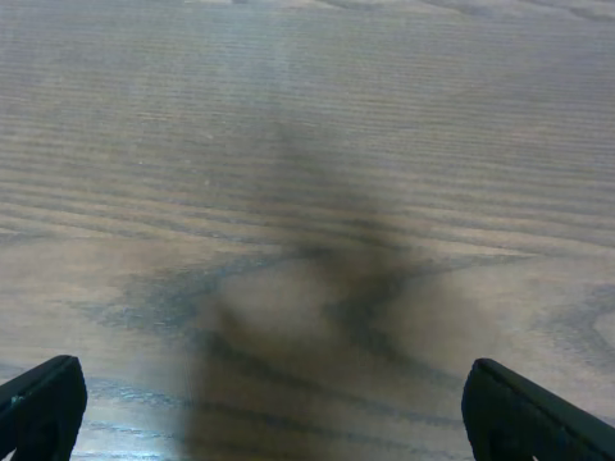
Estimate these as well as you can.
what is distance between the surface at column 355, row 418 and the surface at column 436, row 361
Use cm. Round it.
Approximately 5 cm.
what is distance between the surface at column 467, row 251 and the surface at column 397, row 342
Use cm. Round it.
Approximately 6 cm.
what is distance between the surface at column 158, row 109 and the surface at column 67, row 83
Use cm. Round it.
Approximately 6 cm.
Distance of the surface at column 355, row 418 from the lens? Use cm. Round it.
I'd say 18 cm.
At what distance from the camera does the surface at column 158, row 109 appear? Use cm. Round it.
24 cm or so.
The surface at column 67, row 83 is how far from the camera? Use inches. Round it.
Looks like 10 in.
